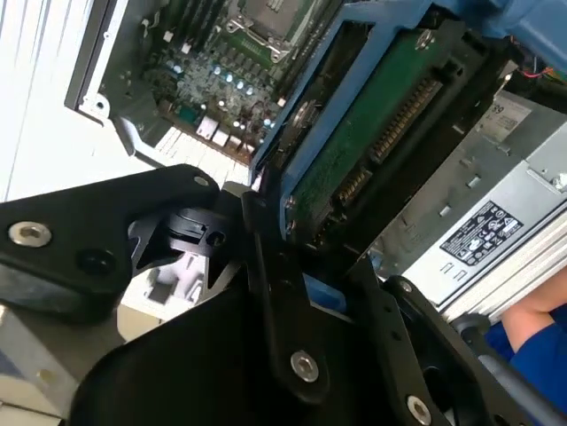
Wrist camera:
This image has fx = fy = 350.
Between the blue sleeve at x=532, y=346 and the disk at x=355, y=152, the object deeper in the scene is the blue sleeve.
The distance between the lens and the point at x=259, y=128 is 43.0 centimeters.
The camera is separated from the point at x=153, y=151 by 30.3 centimeters.
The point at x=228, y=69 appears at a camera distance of 39.8 centimeters.
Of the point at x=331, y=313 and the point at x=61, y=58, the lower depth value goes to the point at x=331, y=313.
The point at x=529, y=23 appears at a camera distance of 7.9 centimeters.
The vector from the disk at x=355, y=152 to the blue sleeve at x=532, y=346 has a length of 90.5 centimeters.
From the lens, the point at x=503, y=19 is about 8.1 centimeters away.
